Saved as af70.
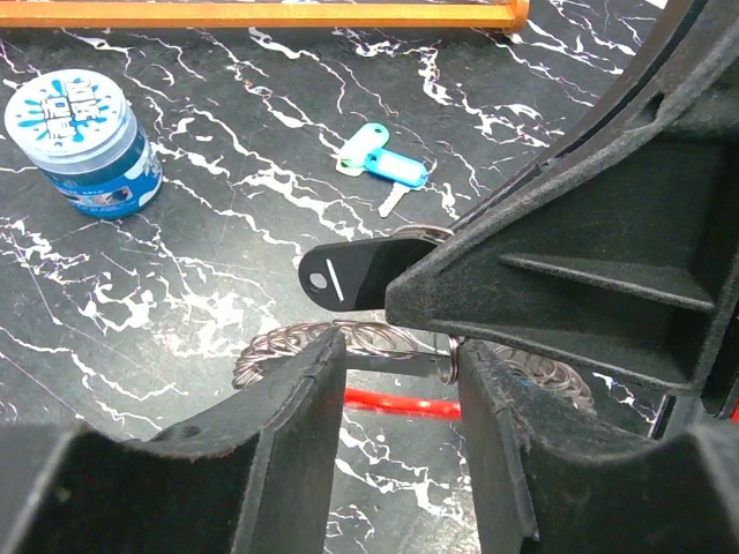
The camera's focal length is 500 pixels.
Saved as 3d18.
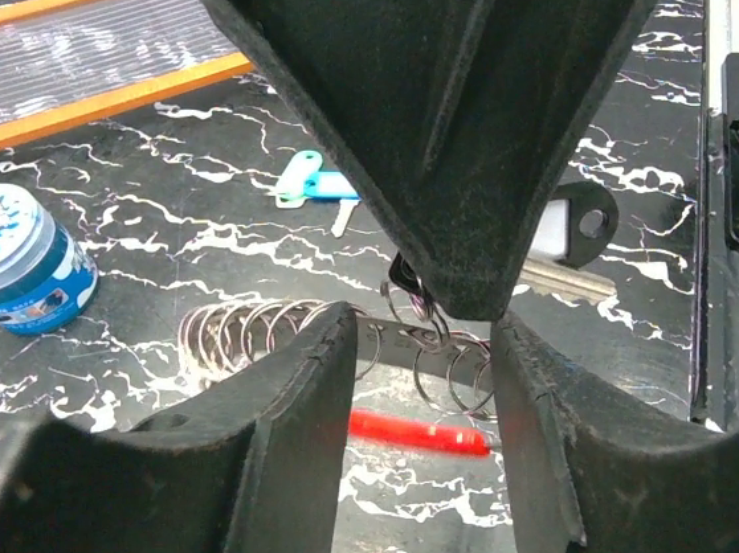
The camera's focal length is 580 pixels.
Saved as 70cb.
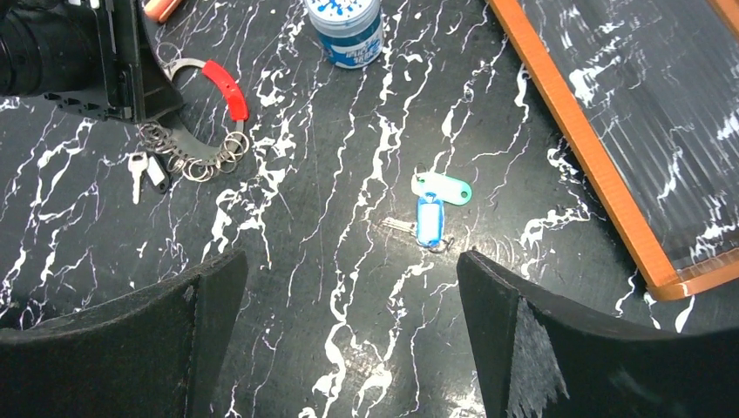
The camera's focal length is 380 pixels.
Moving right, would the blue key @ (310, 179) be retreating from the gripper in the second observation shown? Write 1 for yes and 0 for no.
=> 0
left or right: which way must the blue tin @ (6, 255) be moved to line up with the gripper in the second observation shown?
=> right
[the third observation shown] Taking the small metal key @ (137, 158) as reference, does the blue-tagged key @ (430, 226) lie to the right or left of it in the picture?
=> right
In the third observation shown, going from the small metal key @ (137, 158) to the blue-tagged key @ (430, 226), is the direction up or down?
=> down
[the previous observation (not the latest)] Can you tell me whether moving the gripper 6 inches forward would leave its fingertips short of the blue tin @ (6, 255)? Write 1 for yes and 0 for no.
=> 0
